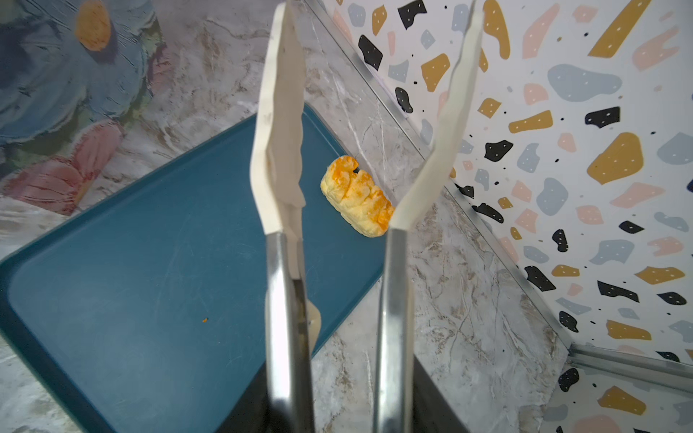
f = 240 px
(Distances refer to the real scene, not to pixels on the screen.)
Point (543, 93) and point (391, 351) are 36.6 centimeters apart.
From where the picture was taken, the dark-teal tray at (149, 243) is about 26.5 centimeters away.
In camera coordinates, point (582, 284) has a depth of 38.4 centimeters.
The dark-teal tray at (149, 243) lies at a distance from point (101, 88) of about 14.5 centimeters.
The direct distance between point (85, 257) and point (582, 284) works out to 66.0 centimeters.
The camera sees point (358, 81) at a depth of 41.7 centimeters.
